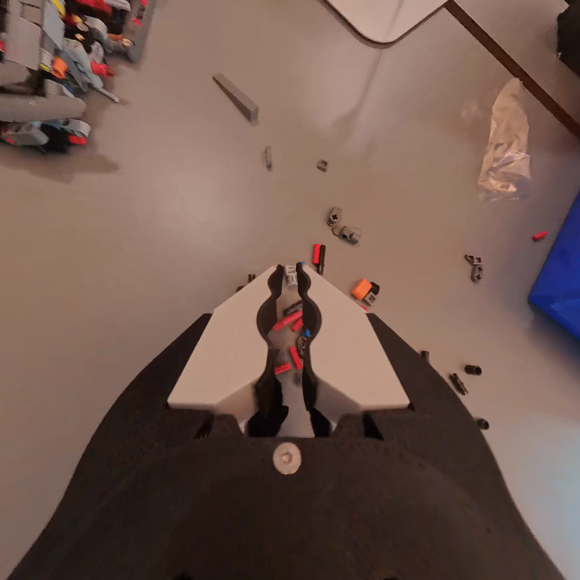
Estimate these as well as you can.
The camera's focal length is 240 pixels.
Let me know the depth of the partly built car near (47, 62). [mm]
Roughly 142 millimeters.

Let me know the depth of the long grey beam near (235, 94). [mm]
Roughly 193 millimeters.

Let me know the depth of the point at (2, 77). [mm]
Roughly 131 millimeters.

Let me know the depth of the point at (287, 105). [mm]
Roughly 208 millimeters.

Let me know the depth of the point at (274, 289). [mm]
Roughly 117 millimeters.

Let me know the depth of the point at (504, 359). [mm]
Roughly 200 millimeters.

